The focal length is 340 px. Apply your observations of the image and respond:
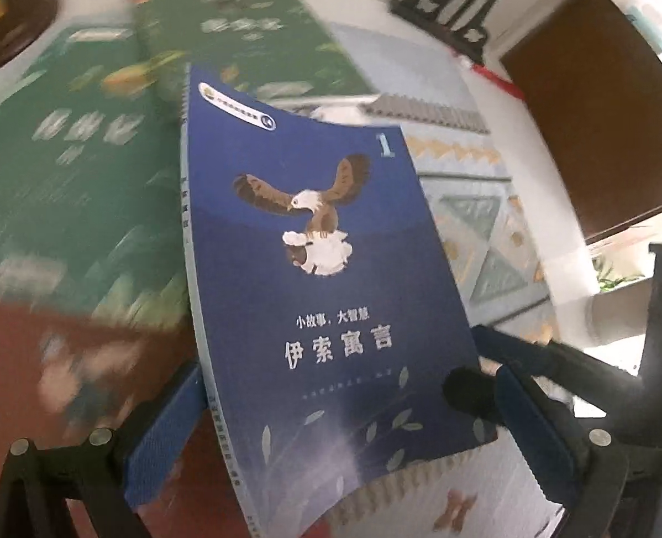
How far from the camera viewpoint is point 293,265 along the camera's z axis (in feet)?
0.482

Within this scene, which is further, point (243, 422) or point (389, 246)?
point (389, 246)

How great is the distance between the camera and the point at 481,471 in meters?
0.204

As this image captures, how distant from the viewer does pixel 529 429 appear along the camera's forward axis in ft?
0.245

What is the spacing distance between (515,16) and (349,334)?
589 millimetres

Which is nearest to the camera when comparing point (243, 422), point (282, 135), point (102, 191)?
point (243, 422)

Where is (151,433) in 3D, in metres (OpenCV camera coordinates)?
(-0.047, 0.042, 0.072)

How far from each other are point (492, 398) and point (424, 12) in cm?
46.7

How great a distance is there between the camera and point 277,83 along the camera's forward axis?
0.207m

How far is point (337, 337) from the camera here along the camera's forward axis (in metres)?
0.144

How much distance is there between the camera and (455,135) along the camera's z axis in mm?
301

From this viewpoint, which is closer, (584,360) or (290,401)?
(290,401)

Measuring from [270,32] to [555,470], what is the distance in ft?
1.038

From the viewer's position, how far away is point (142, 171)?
0.150 meters

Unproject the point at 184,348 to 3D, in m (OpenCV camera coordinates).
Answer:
(-0.066, 0.036, 0.142)

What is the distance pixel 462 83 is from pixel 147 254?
39.0cm

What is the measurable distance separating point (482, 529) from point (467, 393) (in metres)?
0.186

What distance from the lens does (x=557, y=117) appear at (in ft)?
1.343

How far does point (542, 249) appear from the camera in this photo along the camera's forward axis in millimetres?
315

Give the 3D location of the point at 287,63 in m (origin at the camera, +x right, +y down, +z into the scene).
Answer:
(-0.034, -0.153, 0.221)

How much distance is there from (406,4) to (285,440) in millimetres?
488

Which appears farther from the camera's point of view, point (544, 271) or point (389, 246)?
point (544, 271)

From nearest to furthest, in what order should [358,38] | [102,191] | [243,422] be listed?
[243,422] → [102,191] → [358,38]
